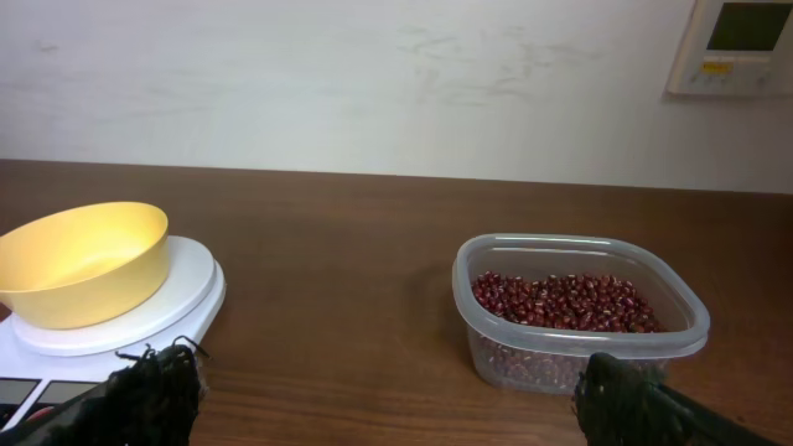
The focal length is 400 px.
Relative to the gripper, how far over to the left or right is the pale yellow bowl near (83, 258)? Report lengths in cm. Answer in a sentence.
Measured sideways from the fingers, the position of the pale yellow bowl is 26.5 cm to the left.

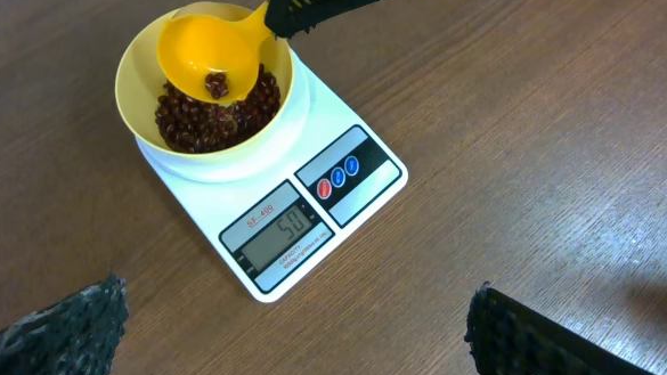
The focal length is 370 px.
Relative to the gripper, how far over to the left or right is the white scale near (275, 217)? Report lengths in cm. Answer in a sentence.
Measured sideways from the fingers, the position of the white scale is 2.0 cm to the left.

